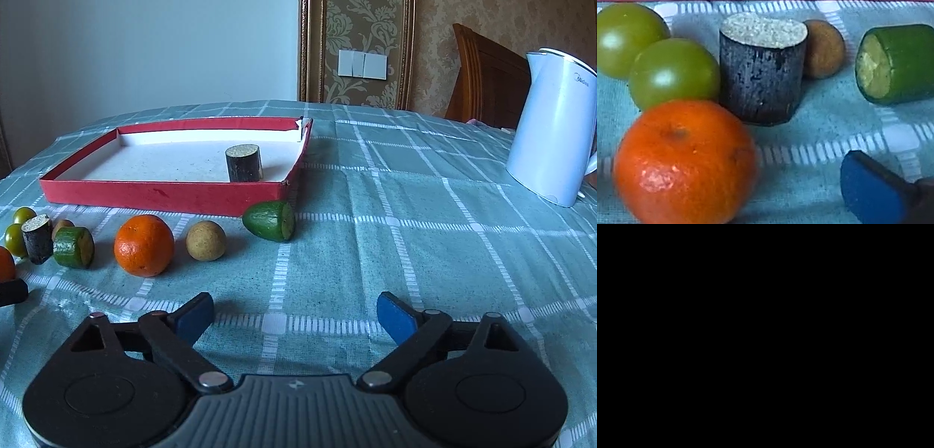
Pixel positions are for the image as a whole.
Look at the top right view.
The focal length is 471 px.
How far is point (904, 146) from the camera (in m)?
0.170
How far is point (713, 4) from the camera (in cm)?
26.0
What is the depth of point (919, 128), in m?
0.177
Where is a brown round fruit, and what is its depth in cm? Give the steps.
Location: (824, 49)
Endpoints: (825, 21), (825, 78)
Size in the image = 78 − 21 = 57 px
True size ≈ 2.5 cm
Distance = focal length × true size ÷ size in the image = 471 × 2.5 ÷ 57 = 20.7 cm
